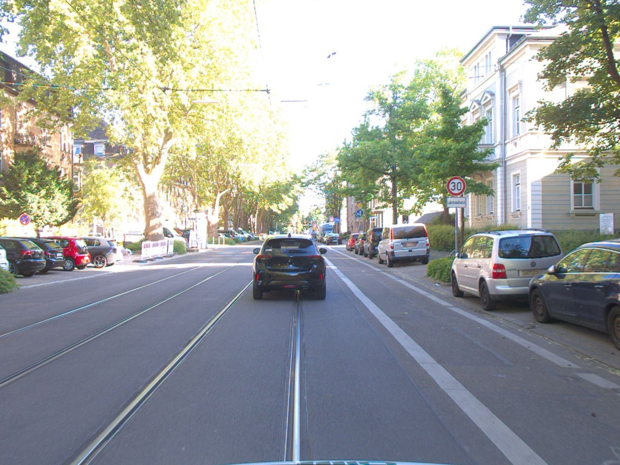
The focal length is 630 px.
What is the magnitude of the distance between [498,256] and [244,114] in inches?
1505

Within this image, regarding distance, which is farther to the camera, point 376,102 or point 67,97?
point 67,97

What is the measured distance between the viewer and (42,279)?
23.7m

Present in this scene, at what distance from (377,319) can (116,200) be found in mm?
55038

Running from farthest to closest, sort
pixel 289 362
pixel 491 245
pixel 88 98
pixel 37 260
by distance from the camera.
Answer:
pixel 88 98
pixel 37 260
pixel 491 245
pixel 289 362

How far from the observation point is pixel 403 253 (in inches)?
1118

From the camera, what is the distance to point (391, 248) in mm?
28464

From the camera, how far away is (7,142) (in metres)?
47.9

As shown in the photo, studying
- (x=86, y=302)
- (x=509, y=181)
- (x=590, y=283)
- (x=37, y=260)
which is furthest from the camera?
(x=509, y=181)

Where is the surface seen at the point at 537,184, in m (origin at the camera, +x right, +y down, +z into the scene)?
(10.74, -2.16, 29.42)

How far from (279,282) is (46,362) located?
20.9 feet

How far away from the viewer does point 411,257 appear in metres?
28.4

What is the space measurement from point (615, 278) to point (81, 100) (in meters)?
36.9

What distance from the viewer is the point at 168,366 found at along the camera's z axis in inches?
289

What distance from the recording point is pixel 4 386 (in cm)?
658

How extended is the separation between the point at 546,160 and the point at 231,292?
63.1 feet

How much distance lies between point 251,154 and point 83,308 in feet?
202

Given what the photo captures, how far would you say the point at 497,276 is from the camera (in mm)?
13171

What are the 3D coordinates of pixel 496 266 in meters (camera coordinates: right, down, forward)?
(3.95, 0.67, 13.20)

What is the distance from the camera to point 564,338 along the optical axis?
9.88m

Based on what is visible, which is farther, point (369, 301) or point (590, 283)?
point (369, 301)

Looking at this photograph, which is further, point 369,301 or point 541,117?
point 541,117

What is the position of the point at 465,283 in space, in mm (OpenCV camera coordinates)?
(3871, 1220, 15601)
